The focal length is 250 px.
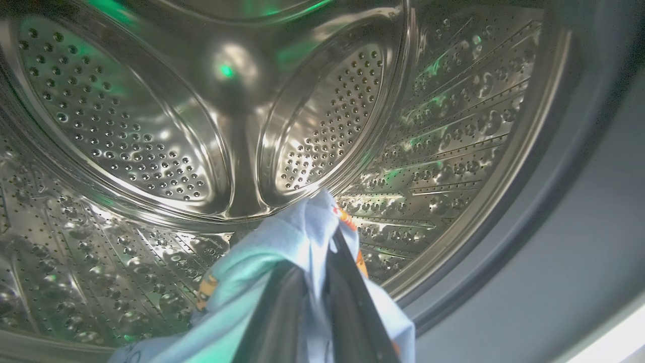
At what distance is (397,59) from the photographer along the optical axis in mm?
279

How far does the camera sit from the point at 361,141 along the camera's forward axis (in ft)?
1.09

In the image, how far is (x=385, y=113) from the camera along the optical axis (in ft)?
1.02

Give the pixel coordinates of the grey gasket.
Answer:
(579,227)

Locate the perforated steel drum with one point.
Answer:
[151,126]

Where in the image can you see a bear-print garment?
(261, 282)
